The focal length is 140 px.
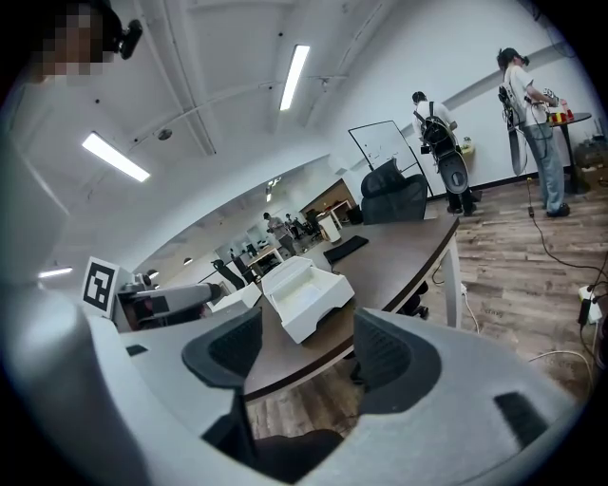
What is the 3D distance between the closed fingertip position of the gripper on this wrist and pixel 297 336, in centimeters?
22.4

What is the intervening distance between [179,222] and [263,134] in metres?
2.970

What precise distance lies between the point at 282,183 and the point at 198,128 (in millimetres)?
3010

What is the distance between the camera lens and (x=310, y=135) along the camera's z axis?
347.8 centimetres

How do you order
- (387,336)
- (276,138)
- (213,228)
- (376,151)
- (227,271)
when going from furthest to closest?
(213,228) → (276,138) → (227,271) → (376,151) → (387,336)

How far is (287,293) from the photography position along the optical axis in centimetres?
48.9

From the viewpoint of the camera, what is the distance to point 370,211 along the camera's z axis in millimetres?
904

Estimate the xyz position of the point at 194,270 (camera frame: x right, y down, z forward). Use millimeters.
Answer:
(-3262, 941, 3550)

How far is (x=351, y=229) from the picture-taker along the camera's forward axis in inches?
35.90

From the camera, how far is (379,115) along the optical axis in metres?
2.053

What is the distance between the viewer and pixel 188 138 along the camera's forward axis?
6.845ft

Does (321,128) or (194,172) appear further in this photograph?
(321,128)

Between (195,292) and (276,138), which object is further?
(276,138)

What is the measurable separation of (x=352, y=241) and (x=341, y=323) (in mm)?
467

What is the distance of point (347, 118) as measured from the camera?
265.1 cm

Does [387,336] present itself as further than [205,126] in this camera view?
No

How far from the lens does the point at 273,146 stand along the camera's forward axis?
3.220 metres

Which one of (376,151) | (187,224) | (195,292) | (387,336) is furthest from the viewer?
(187,224)

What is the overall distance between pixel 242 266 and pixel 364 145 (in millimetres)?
3133

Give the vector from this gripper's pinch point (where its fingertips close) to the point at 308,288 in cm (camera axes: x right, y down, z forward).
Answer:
(1.7, 11.9, 37.2)

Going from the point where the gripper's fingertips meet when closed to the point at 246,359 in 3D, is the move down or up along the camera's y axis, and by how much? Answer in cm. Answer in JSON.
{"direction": "down", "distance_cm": 1.9}

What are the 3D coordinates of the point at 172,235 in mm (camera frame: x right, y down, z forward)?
(-2995, -49, 2552)

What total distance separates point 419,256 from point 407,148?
2.764 meters

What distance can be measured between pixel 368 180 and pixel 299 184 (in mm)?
4235

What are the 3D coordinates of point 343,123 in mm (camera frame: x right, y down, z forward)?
(903, -2721, 2826)

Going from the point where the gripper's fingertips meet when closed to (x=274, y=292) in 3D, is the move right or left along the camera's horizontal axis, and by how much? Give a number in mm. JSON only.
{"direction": "left", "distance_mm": 97}

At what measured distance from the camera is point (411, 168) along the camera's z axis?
2.061m
